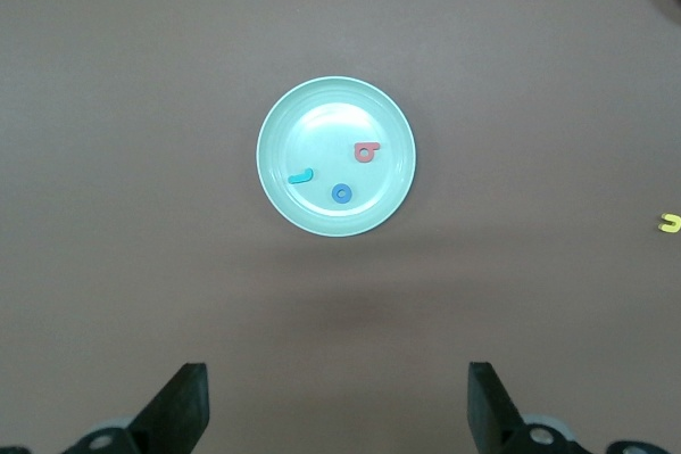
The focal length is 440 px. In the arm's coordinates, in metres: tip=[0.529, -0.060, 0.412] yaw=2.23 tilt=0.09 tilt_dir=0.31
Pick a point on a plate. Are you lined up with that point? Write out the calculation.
Plate: pixel (337, 155)
Going straight down, the gripper lands at: (369, 196)
Offset right in the picture ≈ -0.042 m
Offset up in the picture ≈ 0.054 m
Picture right, in the arm's axes = (cos(yaw), sin(yaw)) = (cos(2.23), sin(2.23)) = (-0.612, 0.790)
Picture up, in the arm's axes = (-sin(yaw), cos(yaw)) = (-0.790, -0.612)
Move = offset right · picture right + offset up · picture up = -0.042 · (-0.612, 0.790) + 0.054 · (-0.790, -0.612) = (-0.017, -0.066) m
Target = tip + move = (0.529, -0.060) + (-0.017, -0.066) = (0.512, -0.126) m
Length of the move = √((-0.017)² + (-0.066)²) = 0.068 m
Lined up (within 0.02 m)? 0.068 ≥ 0.02, so no
